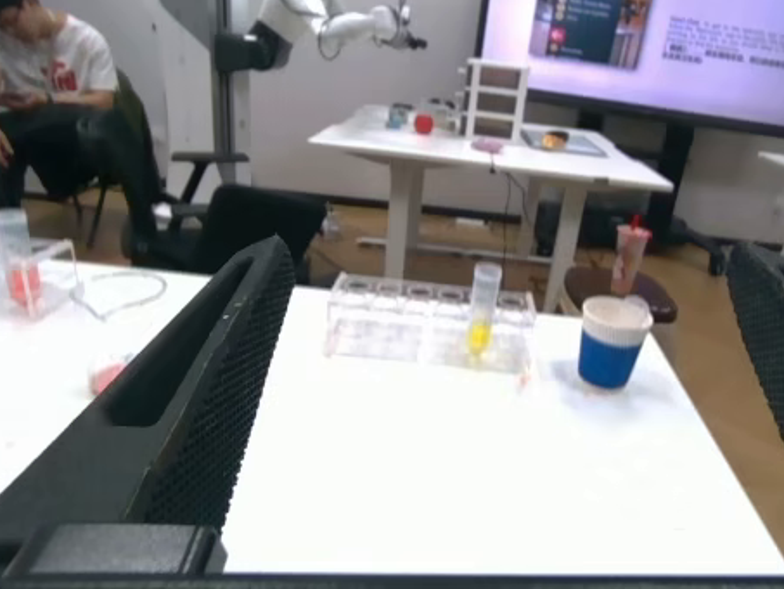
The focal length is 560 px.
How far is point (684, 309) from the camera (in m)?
2.677
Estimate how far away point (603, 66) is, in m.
2.964
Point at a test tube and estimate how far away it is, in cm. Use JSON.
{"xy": [490, 271], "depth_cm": 63.5}
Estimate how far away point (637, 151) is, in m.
3.271
